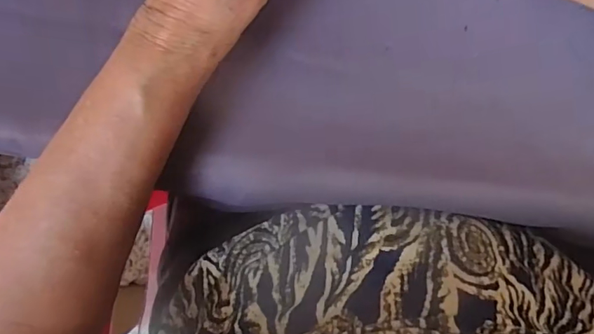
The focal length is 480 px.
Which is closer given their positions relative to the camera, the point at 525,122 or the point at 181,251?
the point at 525,122

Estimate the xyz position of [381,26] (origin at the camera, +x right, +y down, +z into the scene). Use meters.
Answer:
(0.046, -0.077, 0.265)

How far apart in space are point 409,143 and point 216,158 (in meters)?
0.110

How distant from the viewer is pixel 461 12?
261 millimetres

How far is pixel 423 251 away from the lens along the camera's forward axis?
0.260 meters

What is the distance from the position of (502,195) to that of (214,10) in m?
0.180

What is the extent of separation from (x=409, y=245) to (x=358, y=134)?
0.224 feet

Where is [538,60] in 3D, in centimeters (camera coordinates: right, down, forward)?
(12.6, -5.5, 25.6)

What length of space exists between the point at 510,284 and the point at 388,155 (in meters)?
0.093

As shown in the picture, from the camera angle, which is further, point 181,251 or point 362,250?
point 181,251

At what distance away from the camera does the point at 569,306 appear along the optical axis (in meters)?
0.256

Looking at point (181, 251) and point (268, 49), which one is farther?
point (181, 251)

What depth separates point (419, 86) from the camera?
10.57 inches

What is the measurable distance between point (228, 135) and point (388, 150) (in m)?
0.092

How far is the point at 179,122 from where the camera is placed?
0.243 metres

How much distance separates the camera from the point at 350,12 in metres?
0.265

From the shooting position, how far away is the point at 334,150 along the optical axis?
28.1 centimetres

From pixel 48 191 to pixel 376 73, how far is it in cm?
18.4

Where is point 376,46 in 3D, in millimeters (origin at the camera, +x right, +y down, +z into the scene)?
(43, -66, 267)

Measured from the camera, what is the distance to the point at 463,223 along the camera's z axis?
10.78 inches

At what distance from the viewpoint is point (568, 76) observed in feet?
0.836
